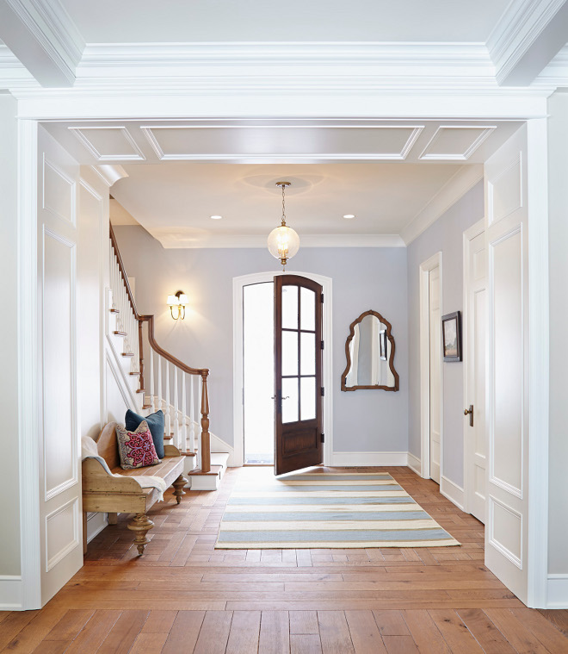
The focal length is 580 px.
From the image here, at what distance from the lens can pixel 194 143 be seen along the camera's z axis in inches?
135

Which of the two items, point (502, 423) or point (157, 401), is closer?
point (502, 423)

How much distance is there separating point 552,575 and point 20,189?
3.46 metres

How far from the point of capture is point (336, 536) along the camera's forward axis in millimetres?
4391

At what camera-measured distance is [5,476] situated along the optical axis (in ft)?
10.0

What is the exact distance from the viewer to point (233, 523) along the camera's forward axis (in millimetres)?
4738

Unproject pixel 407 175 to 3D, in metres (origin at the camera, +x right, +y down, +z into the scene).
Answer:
(1.07, -1.31, 5.02)

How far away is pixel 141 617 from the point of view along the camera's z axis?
303 cm

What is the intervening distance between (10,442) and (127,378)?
2258 mm

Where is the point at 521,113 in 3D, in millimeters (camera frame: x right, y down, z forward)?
(1274, -1143, 3107)

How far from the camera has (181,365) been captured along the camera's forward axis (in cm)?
634

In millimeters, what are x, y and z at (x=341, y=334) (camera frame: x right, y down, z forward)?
(741, 100, 7520)

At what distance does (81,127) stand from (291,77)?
1180 millimetres

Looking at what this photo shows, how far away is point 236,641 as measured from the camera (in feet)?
9.05

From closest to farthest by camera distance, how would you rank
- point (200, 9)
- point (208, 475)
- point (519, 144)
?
point (200, 9), point (519, 144), point (208, 475)

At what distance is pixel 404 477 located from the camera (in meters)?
6.56

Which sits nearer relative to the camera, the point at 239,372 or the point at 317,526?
the point at 317,526

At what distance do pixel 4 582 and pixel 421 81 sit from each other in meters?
3.45

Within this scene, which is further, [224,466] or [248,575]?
[224,466]

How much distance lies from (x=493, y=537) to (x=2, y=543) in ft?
9.24

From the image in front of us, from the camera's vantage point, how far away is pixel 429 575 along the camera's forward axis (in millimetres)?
3604

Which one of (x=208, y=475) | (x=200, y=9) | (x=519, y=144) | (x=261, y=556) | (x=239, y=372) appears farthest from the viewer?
(x=239, y=372)

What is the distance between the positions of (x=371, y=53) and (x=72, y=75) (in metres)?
1.57
